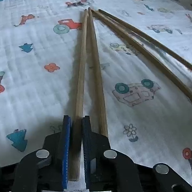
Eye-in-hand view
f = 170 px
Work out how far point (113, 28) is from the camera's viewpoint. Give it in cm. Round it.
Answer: Depth: 23 centimeters.
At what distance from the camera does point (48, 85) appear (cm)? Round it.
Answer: Point (48, 85) sits about 15 centimeters away.
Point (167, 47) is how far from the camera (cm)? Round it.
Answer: Looks like 23 centimeters.
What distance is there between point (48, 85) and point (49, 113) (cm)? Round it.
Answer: Around 3 centimeters.
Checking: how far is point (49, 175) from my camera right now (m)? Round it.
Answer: It's about 0.07 meters away.
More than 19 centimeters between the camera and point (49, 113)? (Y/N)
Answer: N.
